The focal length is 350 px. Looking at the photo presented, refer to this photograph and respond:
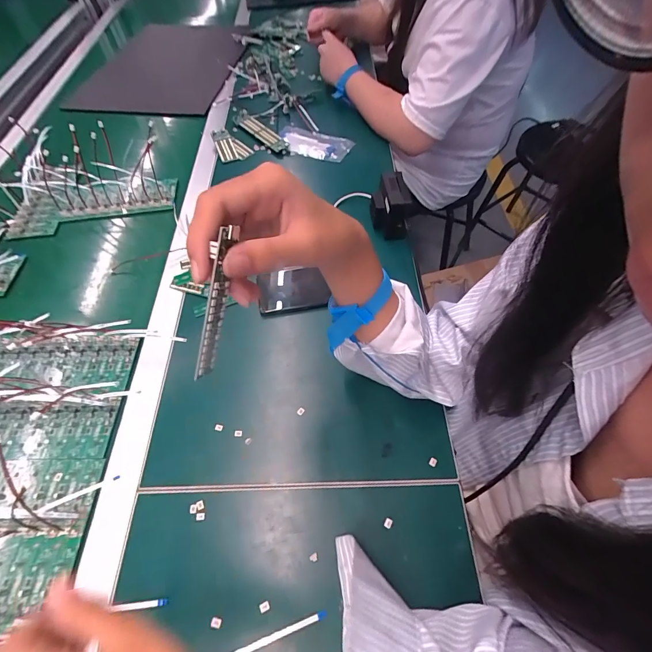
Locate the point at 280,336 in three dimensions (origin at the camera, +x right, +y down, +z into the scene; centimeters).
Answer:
(-6.0, 1.4, 46.9)

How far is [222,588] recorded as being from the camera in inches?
13.30

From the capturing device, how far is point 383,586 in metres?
0.278

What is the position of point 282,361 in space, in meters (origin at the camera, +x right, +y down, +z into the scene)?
(-0.056, 0.047, 0.455)

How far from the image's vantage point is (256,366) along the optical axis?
44.5cm

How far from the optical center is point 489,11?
568 millimetres

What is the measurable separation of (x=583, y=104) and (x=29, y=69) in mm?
1537

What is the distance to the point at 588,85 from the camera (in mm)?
987

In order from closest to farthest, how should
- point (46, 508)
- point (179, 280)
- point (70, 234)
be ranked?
point (46, 508) < point (179, 280) < point (70, 234)

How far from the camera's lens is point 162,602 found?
32.7 centimetres

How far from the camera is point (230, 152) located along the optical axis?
0.661m

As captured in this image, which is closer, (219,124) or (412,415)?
(412,415)

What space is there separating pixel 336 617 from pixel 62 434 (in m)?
0.358

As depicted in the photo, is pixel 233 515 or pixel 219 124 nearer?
pixel 233 515

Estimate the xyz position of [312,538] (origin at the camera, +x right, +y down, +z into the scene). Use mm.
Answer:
(-14, 215, 355)

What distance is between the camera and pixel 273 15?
101.5 centimetres

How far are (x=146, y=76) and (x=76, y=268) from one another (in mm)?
733

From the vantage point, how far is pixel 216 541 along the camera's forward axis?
0.358m

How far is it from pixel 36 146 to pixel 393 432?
777mm

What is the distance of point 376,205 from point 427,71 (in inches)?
11.11

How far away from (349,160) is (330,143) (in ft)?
0.168

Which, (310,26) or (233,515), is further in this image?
(310,26)

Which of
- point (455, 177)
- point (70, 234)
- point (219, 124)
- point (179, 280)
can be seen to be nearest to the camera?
point (179, 280)
